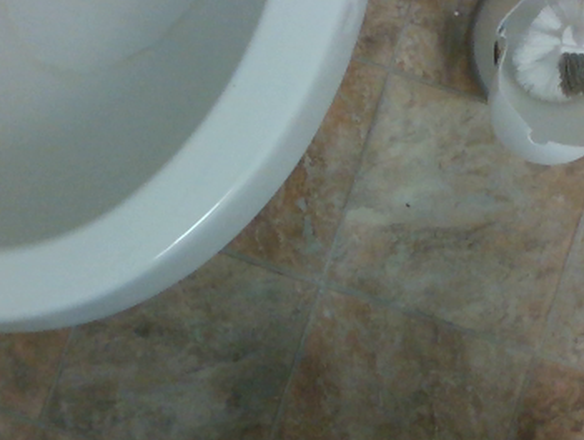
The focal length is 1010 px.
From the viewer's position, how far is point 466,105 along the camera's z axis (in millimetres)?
875

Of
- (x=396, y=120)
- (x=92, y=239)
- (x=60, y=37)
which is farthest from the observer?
(x=396, y=120)

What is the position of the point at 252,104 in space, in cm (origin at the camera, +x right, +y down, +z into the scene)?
(-2.1, -6.0, 51.9)

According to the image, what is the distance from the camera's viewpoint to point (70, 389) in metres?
0.885

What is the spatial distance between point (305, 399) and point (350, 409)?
4.0 cm

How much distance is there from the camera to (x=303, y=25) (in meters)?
0.518

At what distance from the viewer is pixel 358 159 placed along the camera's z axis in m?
0.875

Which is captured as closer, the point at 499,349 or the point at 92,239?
the point at 92,239

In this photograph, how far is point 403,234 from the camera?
34.51 inches

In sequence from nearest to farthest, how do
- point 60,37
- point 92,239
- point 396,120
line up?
point 92,239, point 60,37, point 396,120

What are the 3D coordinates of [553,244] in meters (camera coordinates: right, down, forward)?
(0.223, 0.020, 0.876)

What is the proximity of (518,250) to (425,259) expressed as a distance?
0.079m

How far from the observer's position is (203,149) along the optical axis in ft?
1.710

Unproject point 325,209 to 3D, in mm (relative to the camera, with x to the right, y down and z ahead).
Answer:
(29, -9, 876)

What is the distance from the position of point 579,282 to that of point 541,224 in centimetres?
5.9

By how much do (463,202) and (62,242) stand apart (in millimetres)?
435

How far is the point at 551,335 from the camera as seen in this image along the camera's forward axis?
34.57 inches

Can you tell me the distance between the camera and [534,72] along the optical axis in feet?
2.549

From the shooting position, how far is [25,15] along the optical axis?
0.687 m

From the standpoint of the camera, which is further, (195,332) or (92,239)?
(195,332)

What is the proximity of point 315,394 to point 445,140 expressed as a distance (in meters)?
0.246

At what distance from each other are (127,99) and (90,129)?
1.20 inches
